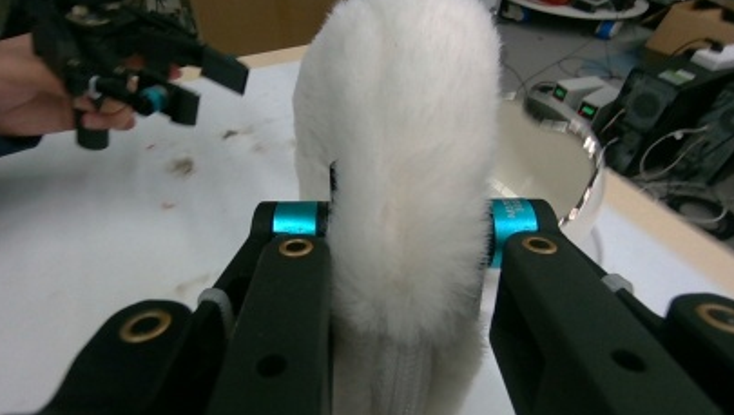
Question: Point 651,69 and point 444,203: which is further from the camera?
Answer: Point 651,69

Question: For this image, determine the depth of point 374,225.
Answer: 0.080 m

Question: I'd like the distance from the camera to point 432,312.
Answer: 0.079 m

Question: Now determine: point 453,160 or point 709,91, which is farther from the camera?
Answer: Point 709,91

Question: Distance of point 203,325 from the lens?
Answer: 0.062 m

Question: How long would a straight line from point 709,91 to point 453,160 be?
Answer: 1.661 m

